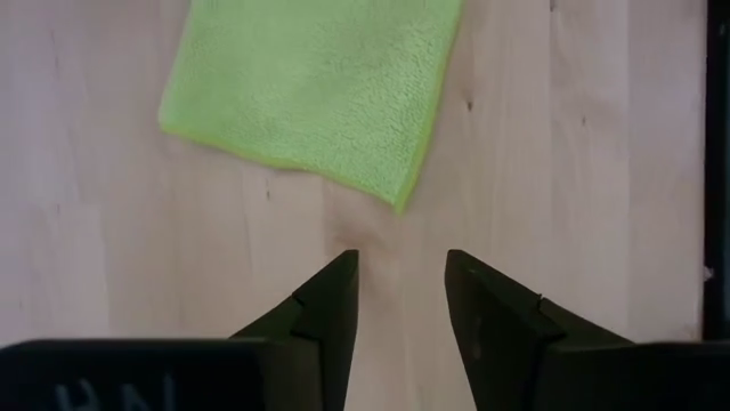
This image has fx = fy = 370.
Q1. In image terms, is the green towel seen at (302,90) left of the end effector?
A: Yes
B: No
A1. A: Yes

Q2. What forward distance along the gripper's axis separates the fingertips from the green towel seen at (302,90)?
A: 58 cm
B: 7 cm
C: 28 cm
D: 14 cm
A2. D: 14 cm

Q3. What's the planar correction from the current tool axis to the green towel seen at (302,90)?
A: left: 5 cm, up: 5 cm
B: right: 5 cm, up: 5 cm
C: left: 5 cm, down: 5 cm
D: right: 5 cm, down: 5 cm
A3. A: left: 5 cm, up: 5 cm

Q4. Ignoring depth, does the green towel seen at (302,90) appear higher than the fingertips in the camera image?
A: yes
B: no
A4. A: yes

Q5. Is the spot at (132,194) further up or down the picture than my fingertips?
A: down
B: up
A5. B: up

